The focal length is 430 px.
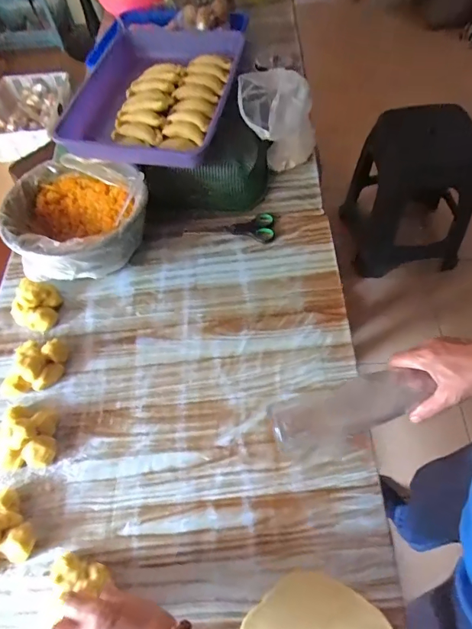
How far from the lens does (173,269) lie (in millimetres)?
740

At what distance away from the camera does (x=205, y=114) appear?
29.84 inches

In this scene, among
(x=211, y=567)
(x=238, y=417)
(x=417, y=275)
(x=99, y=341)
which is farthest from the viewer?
(x=417, y=275)

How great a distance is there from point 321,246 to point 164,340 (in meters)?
0.31

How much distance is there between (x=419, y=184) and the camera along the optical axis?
1461 mm

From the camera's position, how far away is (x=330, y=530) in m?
0.52

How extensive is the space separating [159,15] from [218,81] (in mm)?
535

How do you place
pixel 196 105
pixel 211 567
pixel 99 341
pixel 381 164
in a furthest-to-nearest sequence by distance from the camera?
pixel 381 164 > pixel 196 105 > pixel 99 341 > pixel 211 567

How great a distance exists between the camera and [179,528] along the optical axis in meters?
0.53

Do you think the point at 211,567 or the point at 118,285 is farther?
the point at 118,285

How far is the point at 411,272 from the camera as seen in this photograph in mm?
1591

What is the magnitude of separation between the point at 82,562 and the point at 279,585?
0.761ft

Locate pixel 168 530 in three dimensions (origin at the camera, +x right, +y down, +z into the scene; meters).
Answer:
(-0.084, 0.269, 0.533)

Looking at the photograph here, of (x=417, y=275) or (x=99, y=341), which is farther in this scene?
(x=417, y=275)

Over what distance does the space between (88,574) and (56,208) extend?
1.874ft

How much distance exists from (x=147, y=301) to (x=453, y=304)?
1266 mm

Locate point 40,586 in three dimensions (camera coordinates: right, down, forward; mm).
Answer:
(-231, 322, 508)

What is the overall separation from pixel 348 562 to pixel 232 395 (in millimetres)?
250

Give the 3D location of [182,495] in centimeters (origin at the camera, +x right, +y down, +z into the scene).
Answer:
(-6.8, 23.3, 55.2)

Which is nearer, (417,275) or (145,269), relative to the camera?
(145,269)

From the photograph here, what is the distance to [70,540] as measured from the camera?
532 mm

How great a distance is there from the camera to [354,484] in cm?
54.5

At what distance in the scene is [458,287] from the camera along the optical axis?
156.0 centimetres
